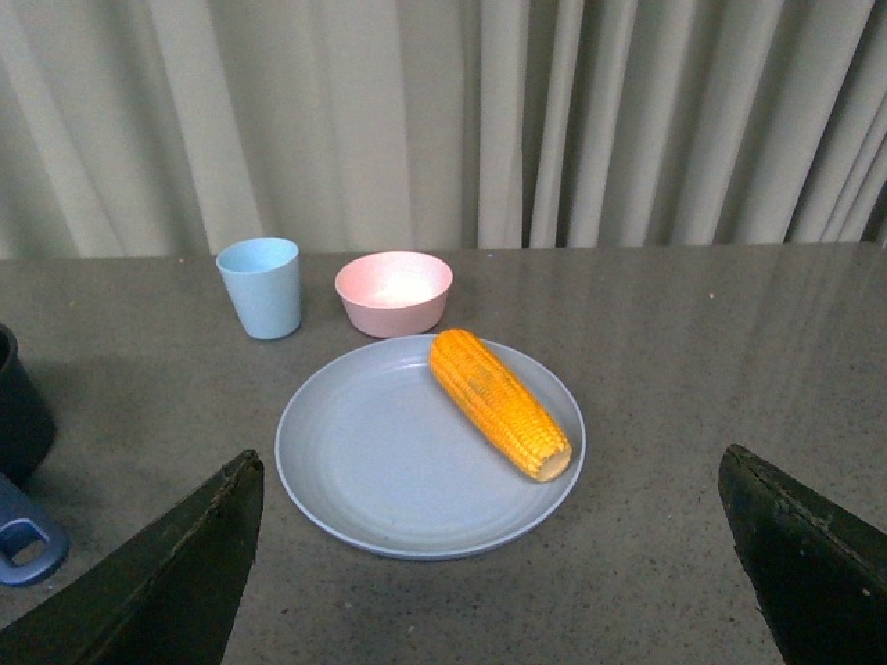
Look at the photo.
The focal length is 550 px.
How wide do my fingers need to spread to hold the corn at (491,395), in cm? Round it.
It measures about 5 centimeters.
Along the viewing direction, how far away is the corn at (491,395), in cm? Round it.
Its depth is about 41 centimeters.
